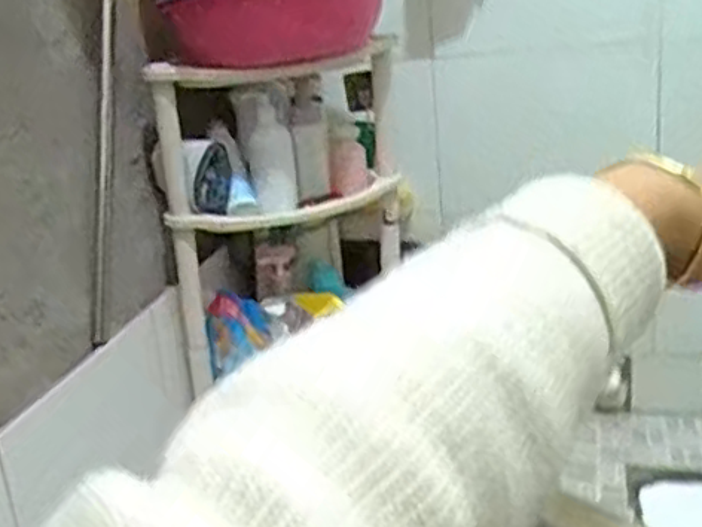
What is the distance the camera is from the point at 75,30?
0.90 meters

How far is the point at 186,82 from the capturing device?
1.00 meters

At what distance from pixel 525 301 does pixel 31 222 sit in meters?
0.65

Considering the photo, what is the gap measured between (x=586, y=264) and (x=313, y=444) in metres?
0.13

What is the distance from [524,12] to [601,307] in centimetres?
100.7

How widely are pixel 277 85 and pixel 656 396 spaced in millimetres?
774

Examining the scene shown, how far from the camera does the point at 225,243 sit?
1.26 meters

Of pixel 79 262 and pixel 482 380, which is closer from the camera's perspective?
pixel 482 380

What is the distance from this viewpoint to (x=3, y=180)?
31.42 inches

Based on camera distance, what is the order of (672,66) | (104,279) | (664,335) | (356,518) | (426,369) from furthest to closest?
(664,335) > (672,66) > (104,279) > (426,369) > (356,518)

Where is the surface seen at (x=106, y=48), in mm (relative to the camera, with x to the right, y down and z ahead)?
(-268, -235, 931)

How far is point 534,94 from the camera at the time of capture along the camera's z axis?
4.178 feet

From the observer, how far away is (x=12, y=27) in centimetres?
82.2

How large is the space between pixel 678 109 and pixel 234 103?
2.056 ft

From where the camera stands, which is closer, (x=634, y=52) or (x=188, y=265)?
(x=188, y=265)

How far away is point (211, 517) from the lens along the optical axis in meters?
0.20

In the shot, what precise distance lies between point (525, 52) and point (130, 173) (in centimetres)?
60.2

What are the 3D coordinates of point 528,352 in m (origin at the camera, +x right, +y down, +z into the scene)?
(0.054, 0.027, 0.265)

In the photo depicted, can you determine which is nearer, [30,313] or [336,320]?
[336,320]

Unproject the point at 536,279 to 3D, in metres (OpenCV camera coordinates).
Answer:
(0.062, 0.005, 0.290)

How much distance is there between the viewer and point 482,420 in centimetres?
24.4

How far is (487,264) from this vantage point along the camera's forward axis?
0.29 metres

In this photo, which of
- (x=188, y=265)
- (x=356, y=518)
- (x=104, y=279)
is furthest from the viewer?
(x=188, y=265)
